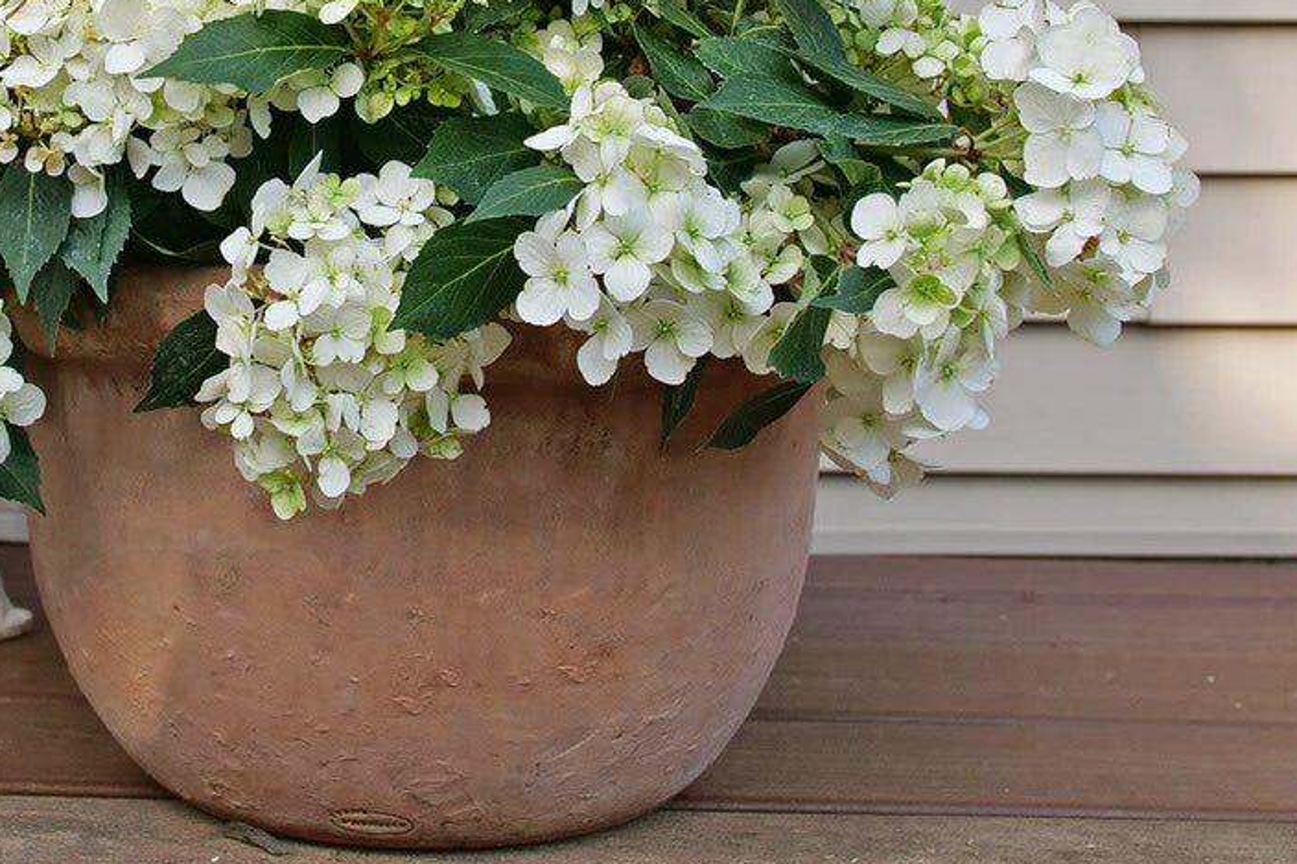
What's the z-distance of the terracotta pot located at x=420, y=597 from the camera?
That's 1.413 metres.
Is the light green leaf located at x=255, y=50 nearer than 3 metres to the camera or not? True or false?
True
